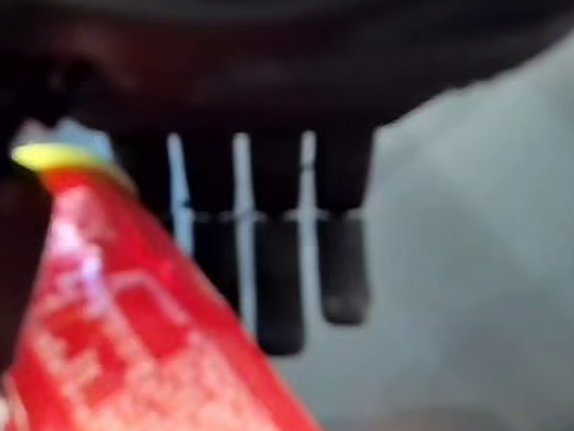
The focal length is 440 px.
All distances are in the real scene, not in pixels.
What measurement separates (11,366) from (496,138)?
285 mm

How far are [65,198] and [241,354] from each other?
5.2 centimetres

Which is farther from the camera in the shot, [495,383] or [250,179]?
[495,383]

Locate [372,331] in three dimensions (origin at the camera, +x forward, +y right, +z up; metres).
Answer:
(0.264, 0.050, -0.068)

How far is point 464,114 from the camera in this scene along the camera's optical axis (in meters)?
0.291

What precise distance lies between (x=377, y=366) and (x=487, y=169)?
0.455 feet

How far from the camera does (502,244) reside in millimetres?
271

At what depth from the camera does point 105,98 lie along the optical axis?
0.063m

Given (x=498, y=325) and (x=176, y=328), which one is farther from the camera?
(x=498, y=325)

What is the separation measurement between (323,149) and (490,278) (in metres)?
0.203

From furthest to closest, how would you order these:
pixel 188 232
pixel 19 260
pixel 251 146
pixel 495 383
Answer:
pixel 495 383, pixel 188 232, pixel 251 146, pixel 19 260

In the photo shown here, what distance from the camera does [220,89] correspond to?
0.205 feet

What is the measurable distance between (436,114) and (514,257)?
0.329 feet

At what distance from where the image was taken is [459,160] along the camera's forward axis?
28.4cm

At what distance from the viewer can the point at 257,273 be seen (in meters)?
0.120

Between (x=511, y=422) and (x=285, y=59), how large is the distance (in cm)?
26.2

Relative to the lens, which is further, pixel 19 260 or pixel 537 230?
pixel 537 230

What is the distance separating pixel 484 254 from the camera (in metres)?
0.270

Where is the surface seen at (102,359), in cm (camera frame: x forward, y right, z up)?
(8.5, -3.6, -2.8)

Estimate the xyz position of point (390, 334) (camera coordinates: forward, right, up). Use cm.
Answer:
(26.3, 6.0, -6.9)

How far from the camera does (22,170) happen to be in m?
0.066

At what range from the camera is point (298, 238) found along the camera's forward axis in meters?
0.124

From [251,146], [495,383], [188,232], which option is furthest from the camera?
[495,383]
